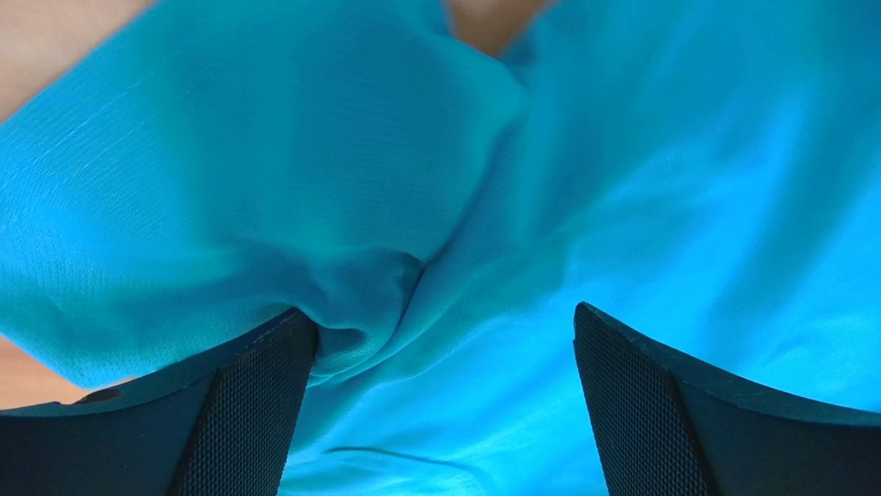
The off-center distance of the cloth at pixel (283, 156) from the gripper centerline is 4 cm to the left.
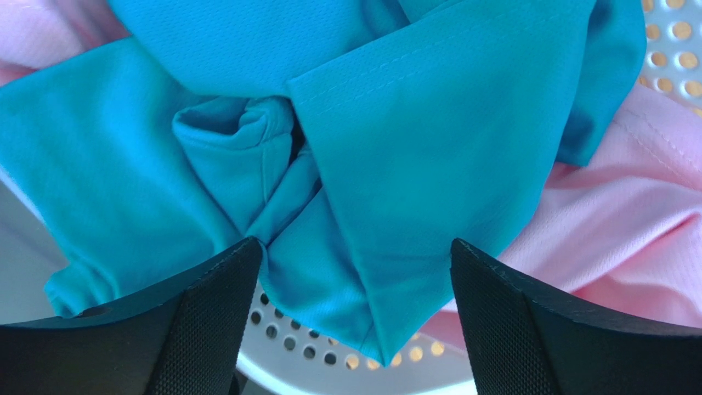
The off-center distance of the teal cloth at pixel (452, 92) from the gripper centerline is 3 cm to the right.
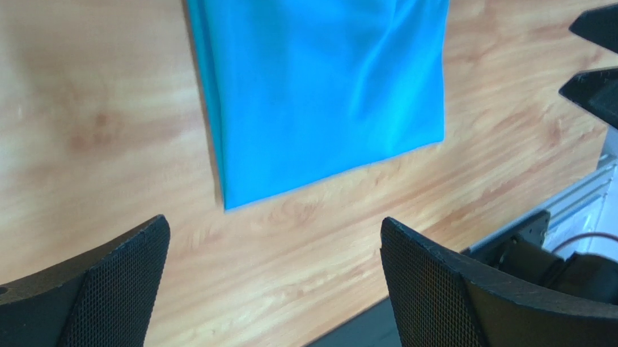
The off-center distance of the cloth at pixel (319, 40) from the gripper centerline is 3 cm to the right.
